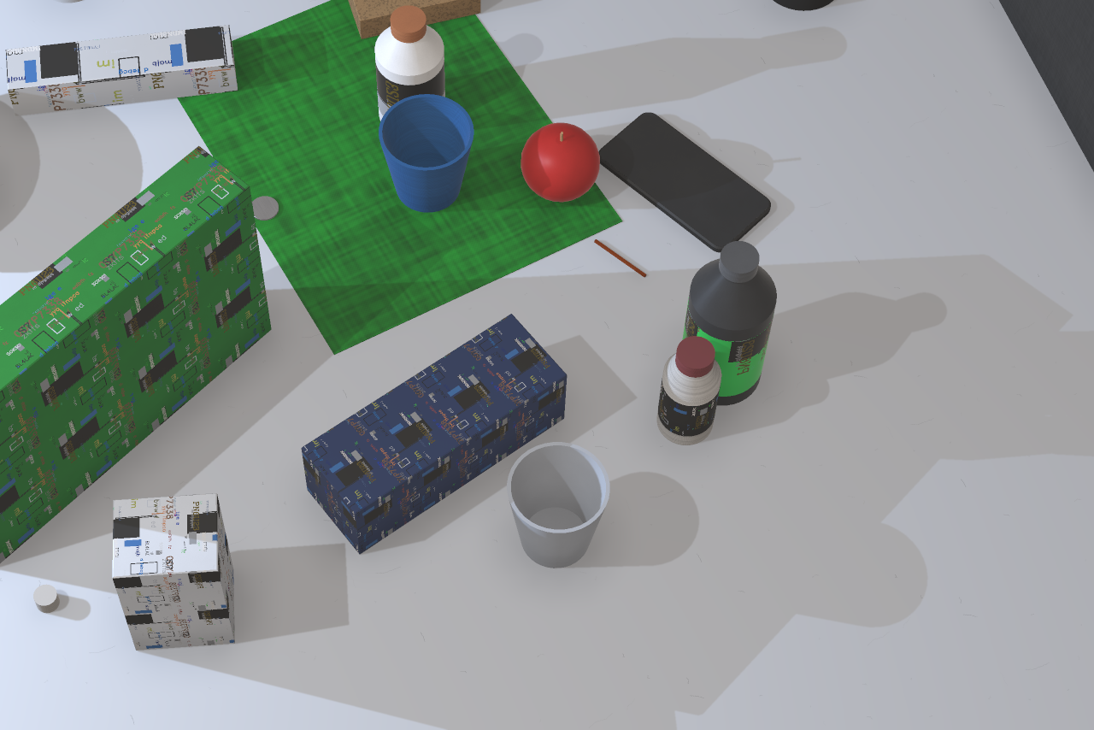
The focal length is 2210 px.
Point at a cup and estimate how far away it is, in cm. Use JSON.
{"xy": [426, 145], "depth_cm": 191.5}
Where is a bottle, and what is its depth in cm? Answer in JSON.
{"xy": [408, 59], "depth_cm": 186.3}
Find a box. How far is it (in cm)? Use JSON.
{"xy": [434, 432], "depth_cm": 171.1}
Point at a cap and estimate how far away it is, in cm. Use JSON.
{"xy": [46, 598], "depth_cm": 169.3}
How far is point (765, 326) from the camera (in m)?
1.729
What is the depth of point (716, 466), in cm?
178.3
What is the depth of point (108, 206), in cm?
190.0
